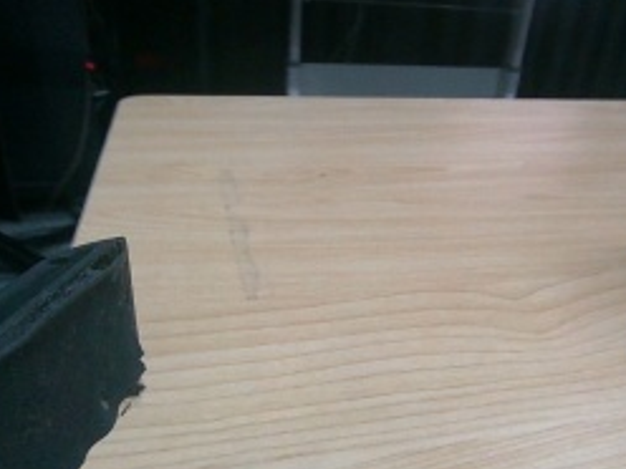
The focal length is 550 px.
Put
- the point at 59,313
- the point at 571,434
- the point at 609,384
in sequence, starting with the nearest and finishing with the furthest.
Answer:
the point at 59,313 → the point at 571,434 → the point at 609,384

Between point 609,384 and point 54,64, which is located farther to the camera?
point 54,64

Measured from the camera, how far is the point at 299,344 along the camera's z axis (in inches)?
8.42

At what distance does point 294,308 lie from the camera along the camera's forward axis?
0.234 m

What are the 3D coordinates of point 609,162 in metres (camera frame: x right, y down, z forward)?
(0.239, -0.058, 0.427)

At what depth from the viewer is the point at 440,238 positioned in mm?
297

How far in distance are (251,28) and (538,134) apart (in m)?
1.513

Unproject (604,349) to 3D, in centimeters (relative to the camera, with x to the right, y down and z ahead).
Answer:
(12.1, 4.8, 21.8)

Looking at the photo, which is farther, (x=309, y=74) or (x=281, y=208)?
(x=309, y=74)

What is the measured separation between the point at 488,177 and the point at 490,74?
1.663 metres

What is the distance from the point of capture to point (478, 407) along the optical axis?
0.187 m

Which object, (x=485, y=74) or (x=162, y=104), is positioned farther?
(x=485, y=74)

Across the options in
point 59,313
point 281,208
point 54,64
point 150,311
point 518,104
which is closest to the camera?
point 59,313

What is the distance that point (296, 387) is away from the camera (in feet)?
0.634

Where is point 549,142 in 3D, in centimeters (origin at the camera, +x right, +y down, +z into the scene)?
(20.4, -7.9, 46.1)

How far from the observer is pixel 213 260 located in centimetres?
26.5

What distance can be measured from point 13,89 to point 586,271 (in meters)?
1.616

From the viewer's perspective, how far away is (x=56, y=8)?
1463 mm

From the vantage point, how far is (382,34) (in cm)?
188.1

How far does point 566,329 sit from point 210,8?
1798mm

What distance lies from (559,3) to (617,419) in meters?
1.947

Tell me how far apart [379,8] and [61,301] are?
1946 millimetres

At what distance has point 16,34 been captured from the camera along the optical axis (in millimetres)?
1467
